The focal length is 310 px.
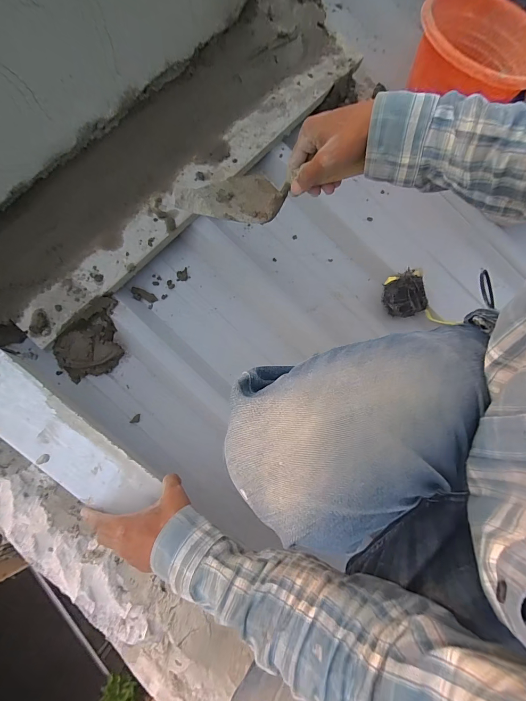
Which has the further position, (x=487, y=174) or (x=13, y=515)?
(x=13, y=515)

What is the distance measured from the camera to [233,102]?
1.912 ft

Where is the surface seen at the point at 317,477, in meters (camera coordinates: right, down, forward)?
(0.030, 0.071, 0.173)

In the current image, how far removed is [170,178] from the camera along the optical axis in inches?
21.47

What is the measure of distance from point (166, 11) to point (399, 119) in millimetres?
596

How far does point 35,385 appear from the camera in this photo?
392 millimetres

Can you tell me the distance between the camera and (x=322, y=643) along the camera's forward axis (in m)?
0.25

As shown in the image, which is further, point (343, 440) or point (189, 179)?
point (189, 179)

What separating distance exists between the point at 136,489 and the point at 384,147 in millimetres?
501

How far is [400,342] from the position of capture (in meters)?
0.28

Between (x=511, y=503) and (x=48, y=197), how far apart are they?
2.301 feet

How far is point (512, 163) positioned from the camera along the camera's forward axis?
30.9 cm

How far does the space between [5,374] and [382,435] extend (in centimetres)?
44.2

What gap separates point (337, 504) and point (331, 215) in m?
0.61

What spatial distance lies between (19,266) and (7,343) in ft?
0.43

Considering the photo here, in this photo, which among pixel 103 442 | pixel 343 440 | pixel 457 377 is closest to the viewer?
pixel 343 440

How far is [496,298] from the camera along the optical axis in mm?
696

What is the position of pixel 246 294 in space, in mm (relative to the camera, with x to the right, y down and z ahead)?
(-31, -108, 595)

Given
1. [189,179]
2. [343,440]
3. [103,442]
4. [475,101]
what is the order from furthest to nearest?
[189,179] > [103,442] > [475,101] > [343,440]

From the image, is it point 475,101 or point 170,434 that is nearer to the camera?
point 475,101

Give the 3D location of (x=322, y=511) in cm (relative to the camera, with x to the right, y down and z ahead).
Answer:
(3.4, 9.1, 17.4)

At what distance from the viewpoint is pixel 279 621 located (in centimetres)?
26.9

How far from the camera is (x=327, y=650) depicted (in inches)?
9.70
